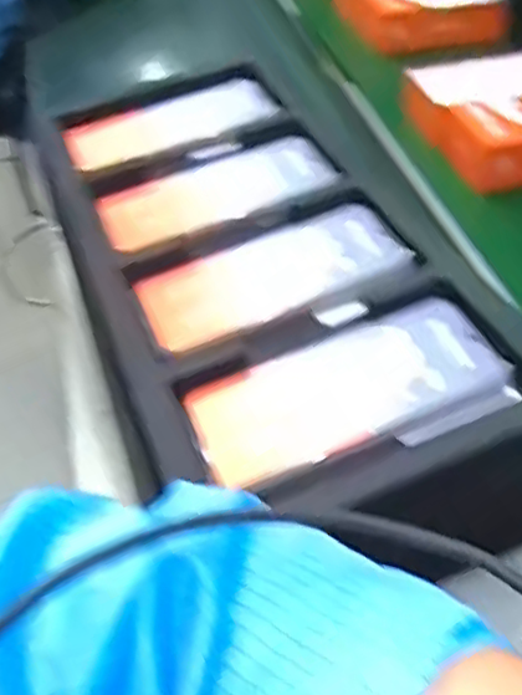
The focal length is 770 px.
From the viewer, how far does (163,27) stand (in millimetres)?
1382

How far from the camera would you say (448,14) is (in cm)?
110.1

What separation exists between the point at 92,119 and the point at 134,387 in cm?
32.4

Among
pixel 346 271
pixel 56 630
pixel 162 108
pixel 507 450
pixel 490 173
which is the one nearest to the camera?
pixel 56 630

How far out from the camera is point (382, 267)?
0.493 metres

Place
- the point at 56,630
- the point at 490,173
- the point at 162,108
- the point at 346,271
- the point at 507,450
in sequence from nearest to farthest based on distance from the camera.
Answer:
the point at 56,630 < the point at 507,450 < the point at 346,271 < the point at 162,108 < the point at 490,173

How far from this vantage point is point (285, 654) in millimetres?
213

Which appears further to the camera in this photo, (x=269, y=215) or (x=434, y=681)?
(x=269, y=215)

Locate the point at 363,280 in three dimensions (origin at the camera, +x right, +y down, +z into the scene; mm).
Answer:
(66, -43, 491)

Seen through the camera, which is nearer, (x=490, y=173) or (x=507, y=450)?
(x=507, y=450)

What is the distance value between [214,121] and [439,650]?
57.3cm

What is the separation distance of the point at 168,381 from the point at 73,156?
1.040 ft

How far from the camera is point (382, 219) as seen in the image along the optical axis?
0.522 metres

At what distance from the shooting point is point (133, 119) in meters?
0.688

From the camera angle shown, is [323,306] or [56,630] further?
[323,306]

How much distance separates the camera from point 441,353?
428mm

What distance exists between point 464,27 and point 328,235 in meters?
0.724

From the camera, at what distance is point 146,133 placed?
0.694m

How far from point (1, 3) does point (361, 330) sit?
114.9 centimetres

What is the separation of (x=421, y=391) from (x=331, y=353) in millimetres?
61

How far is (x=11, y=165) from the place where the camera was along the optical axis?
1.546 m

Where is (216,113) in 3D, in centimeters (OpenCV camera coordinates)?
(-3.9, -21.0, 69.4)

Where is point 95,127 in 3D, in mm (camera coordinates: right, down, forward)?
(-143, -191, 678)
